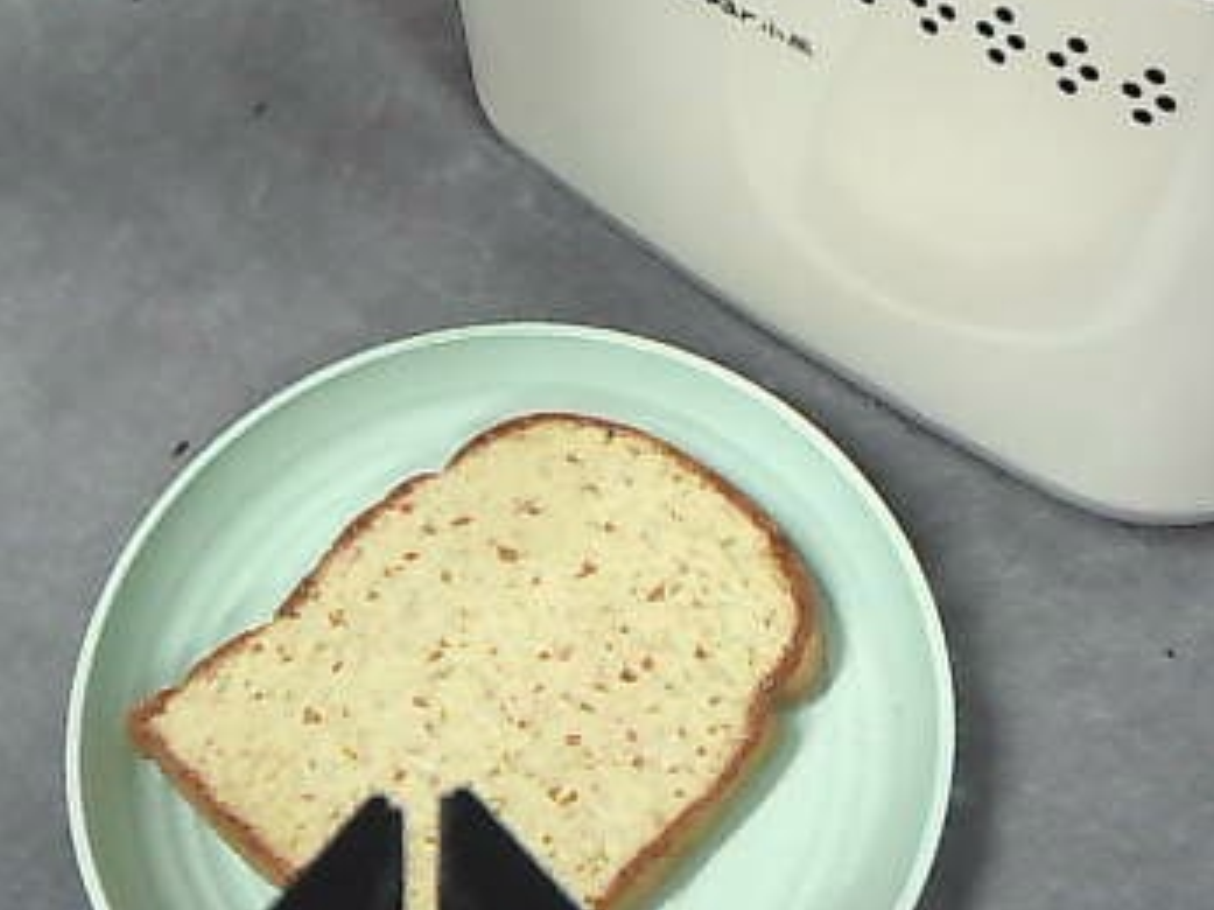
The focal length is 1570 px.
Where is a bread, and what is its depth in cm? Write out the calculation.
Pixel: (568, 624)
Endpoints: (354, 519), (662, 873)
Size in pixels = √((662 - 354)² + (873 - 519)²) = 469 px
Physical size ≈ 11.2 cm
Distance = focal length · physical size / size in pixels = 1570 · 11.2 / 469 = 37.5 cm
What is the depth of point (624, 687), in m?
0.36
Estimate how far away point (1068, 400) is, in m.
0.34
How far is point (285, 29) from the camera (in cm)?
51.0
